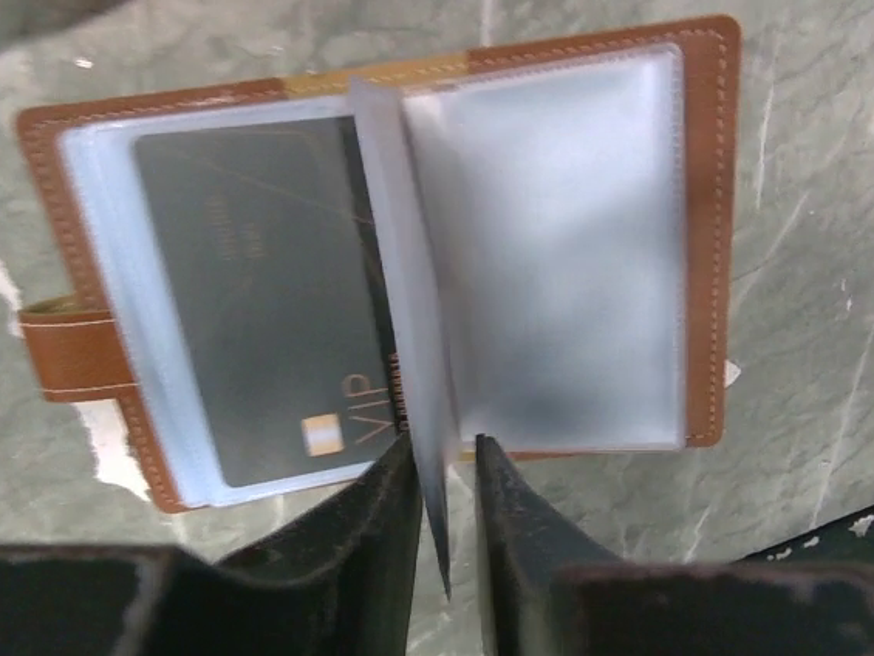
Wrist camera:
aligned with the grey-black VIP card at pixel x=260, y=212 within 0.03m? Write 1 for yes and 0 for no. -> 0
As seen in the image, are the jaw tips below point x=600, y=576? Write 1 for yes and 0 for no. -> 0
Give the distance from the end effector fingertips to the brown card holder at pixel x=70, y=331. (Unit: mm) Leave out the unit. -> 98
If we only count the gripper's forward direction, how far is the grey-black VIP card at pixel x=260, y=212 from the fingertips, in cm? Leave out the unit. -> 3.3
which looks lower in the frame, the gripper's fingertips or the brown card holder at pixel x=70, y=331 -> the gripper's fingertips
